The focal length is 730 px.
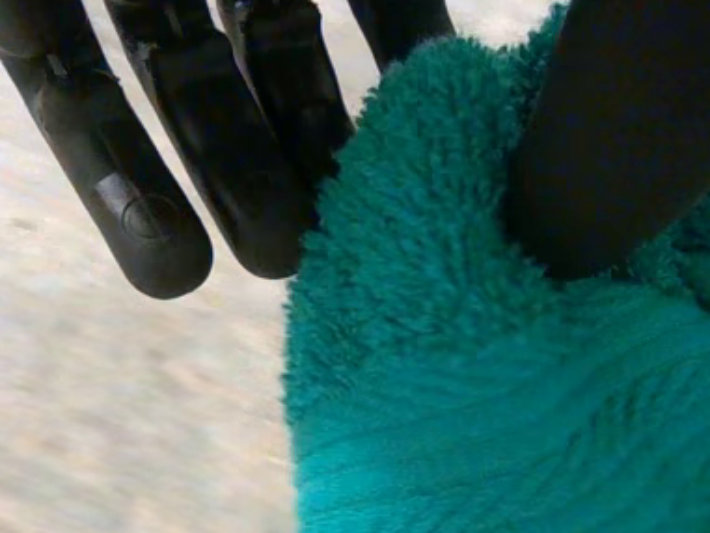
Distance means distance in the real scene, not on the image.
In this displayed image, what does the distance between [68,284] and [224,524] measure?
161mm

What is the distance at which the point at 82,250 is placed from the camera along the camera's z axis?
0.424 meters

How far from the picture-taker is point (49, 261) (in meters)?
0.418

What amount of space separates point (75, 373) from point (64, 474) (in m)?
0.054

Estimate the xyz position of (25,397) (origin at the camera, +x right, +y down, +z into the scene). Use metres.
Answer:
(-0.178, 0.071, 0.392)

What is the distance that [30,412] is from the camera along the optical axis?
391mm

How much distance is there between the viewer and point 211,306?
0.429 meters

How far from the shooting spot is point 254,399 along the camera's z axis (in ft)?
1.371

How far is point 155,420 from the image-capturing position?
1.324 ft

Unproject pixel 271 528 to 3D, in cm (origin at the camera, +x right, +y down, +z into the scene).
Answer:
(-4.6, 14.4, 39.8)

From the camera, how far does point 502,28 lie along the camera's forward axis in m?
0.531

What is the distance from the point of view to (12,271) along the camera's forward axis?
1.351 ft

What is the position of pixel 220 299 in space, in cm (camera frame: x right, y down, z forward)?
(-7.9, 1.9, 43.1)

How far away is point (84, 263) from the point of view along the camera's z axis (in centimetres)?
42.2
